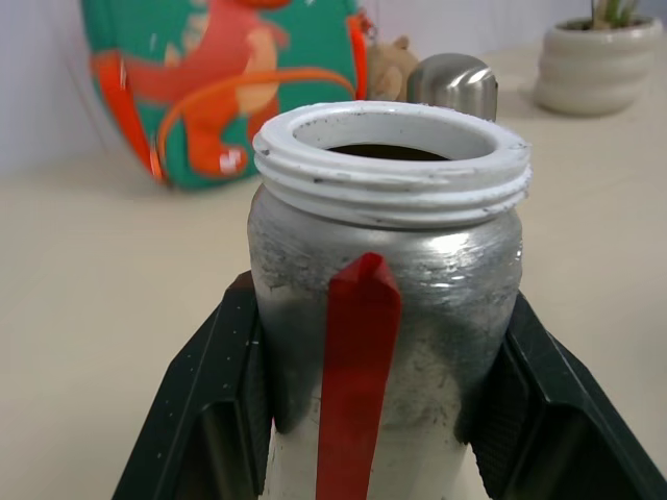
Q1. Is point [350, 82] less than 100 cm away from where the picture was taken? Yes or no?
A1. Yes

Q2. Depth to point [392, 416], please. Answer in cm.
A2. Looks like 6.3 cm.

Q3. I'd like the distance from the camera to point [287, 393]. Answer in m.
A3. That's 0.069 m.

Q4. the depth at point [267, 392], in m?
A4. Its depth is about 0.073 m.

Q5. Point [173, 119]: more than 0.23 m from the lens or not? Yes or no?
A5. Yes

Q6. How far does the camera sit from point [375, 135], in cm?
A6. It's 7.7 cm away.

